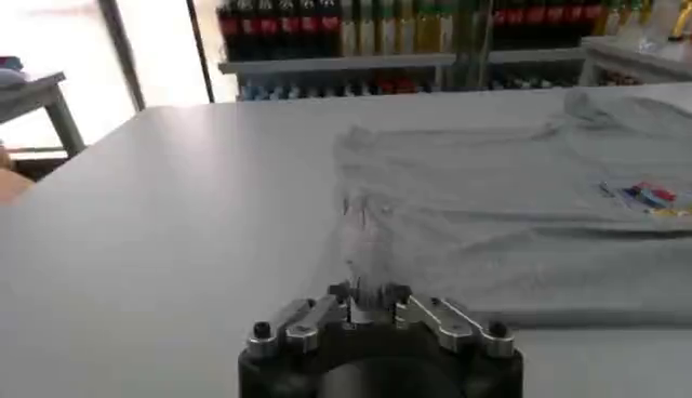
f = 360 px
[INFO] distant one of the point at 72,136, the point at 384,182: the point at 72,136
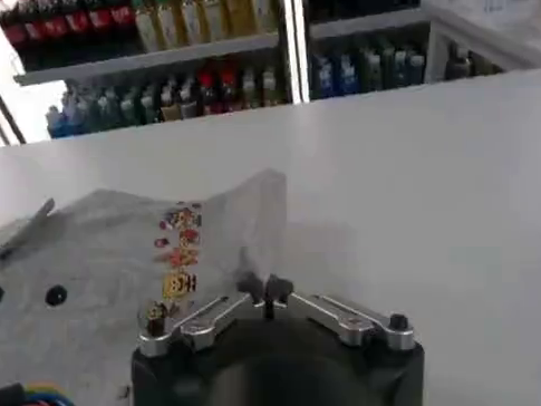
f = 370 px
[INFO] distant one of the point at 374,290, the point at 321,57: the point at 321,57
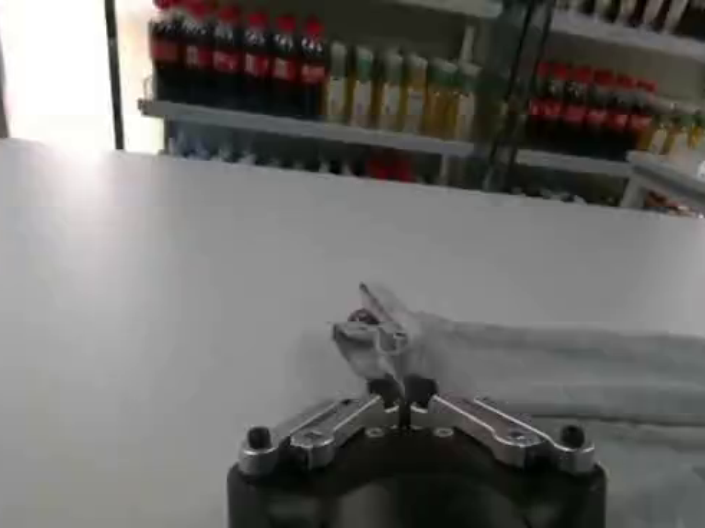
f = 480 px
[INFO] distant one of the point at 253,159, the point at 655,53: the point at 655,53
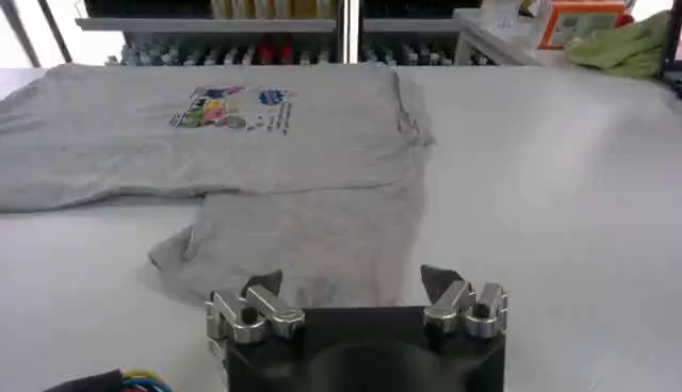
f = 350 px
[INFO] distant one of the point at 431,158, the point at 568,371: the point at 431,158
